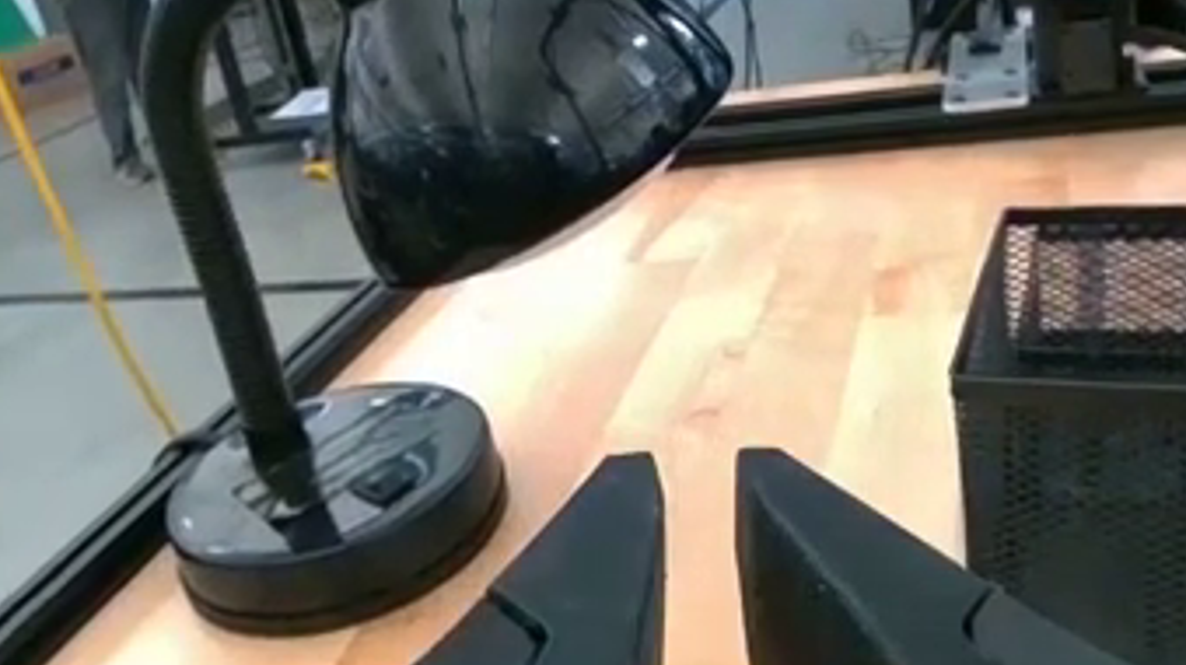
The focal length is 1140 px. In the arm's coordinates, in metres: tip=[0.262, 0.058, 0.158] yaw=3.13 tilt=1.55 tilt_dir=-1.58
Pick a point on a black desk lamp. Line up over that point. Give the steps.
Black desk lamp: pixel (369, 33)
Going straight down, the gripper lands: below the picture
Error right in the picture ≈ -0.067 m
Error up in the picture ≈ 0.229 m
Picture right, in the arm's axes = (cos(yaw), sin(yaw)) = (cos(3.13), sin(3.13)) = (-1.000, 0.012)
Picture up, in the arm's axes = (-sin(yaw), cos(yaw)) = (-0.012, -1.000)
Move = error right × picture right + error up × picture up = -0.067 × (-1.000, 0.012) + 0.229 × (-0.012, -1.000) = (0.064, -0.230) m
New position = tip + move = (0.262, 0.058) + (0.064, -0.230) = (0.326, -0.172) m
Length of the move = √(0.064² + (-0.230)²) = 0.239 m
Lined up before the move (within 0.02 m)? 0.239 ≥ 0.02, so no
